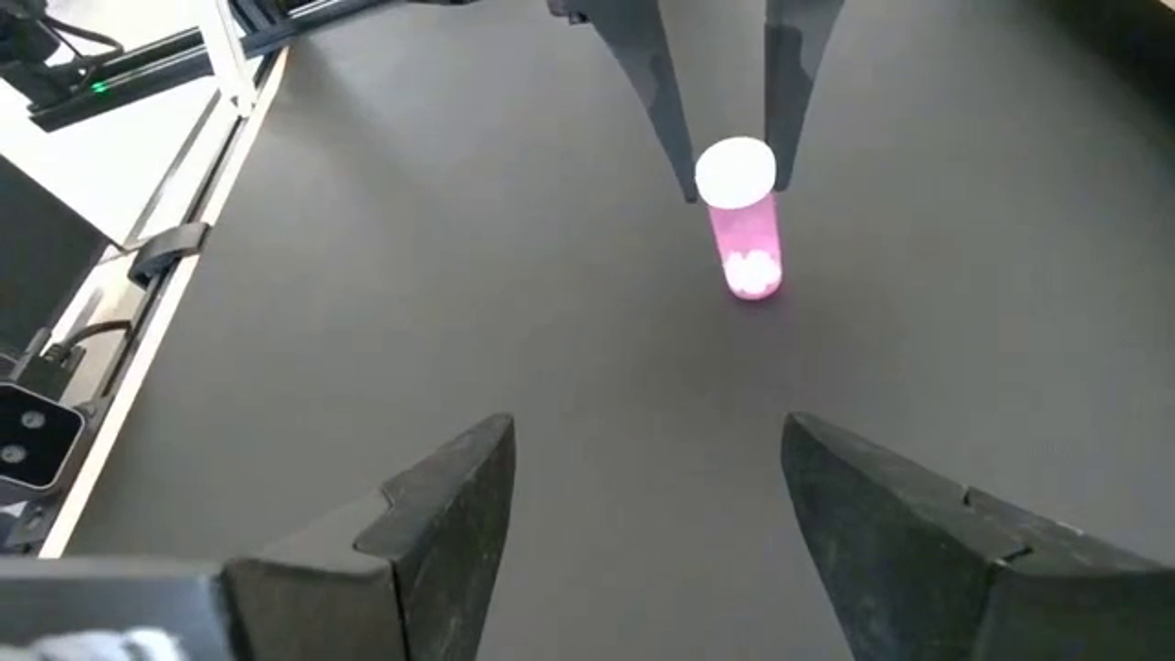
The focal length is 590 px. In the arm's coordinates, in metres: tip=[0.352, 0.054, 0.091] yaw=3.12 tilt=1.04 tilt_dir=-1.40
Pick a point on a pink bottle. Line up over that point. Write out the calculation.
Pink bottle: pixel (737, 164)
Where the gripper would land: (722, 575)
Offset right in the picture: about 0.029 m
Offset up in the picture: about 0.116 m
Picture right, in the arm's axes = (cos(yaw), sin(yaw)) = (cos(3.12), sin(3.12)) = (-1.000, 0.022)
Picture up, in the arm's axes = (-sin(yaw), cos(yaw)) = (-0.022, -1.000)
Move = offset right * picture right + offset up * picture up = 0.029 * (-1.000, 0.022) + 0.116 * (-0.022, -1.000) = (-0.032, -0.115) m
Target = tip + move = (0.352, 0.054) + (-0.032, -0.115) = (0.320, -0.061) m
Distance to move = sqrt((-0.032)^2 + (-0.115)^2) = 0.119 m
Already lined up (within 0.02 m)? 0.119 >= 0.02, so no
